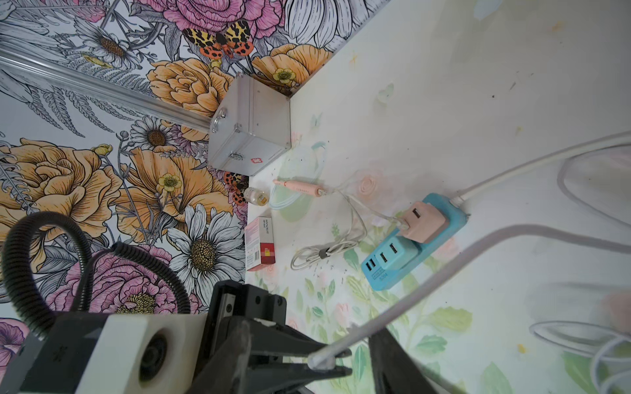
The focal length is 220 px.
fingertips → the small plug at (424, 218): 8.2 in
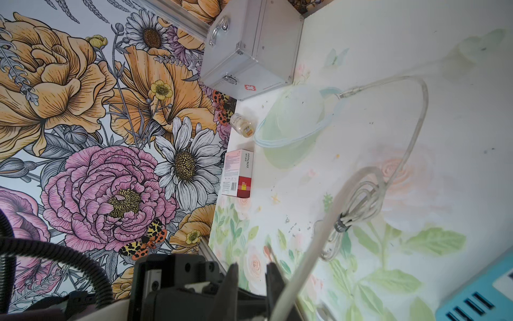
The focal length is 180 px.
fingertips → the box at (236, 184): 16.9 in
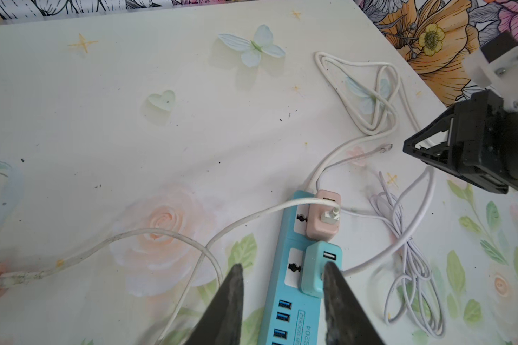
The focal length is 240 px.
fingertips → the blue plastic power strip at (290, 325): 6.6 in
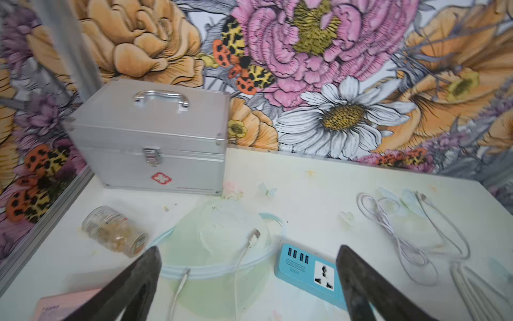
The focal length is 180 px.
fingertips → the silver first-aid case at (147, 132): 10.4 in
